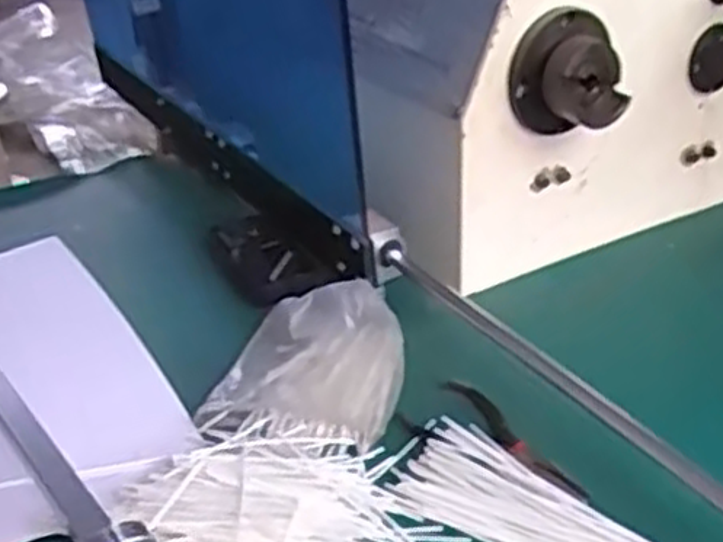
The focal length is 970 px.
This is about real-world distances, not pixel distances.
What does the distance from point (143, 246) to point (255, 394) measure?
0.302m

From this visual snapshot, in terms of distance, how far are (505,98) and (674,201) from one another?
0.233 metres

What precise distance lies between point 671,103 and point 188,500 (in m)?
0.497

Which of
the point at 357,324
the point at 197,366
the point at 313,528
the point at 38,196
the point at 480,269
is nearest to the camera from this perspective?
the point at 313,528

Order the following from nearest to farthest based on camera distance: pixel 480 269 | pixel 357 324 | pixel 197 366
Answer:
pixel 357 324 < pixel 480 269 < pixel 197 366

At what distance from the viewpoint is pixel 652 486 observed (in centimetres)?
52.2

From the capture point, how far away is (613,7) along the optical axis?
0.701m

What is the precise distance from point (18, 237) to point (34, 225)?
3.6 centimetres

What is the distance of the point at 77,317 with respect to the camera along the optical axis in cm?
83.1

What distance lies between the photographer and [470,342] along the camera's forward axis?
65.8cm

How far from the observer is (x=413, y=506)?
53.2 cm

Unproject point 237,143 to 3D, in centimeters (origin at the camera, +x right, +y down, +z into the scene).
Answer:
(-11.3, -11.7, 90.2)

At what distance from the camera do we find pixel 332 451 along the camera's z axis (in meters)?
0.567

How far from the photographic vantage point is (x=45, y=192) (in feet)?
3.056

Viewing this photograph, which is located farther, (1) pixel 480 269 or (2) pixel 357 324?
(1) pixel 480 269

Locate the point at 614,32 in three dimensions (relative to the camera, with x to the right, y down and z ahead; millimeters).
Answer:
(185, -174, 706)

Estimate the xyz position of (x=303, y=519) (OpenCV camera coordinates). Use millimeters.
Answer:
(-31, 131, 506)

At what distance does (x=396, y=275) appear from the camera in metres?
0.726

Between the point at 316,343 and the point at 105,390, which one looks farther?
the point at 105,390

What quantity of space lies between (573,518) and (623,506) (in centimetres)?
4.0

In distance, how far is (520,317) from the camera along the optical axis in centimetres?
68.4

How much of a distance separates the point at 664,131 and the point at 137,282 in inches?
18.48

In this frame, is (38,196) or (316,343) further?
(38,196)
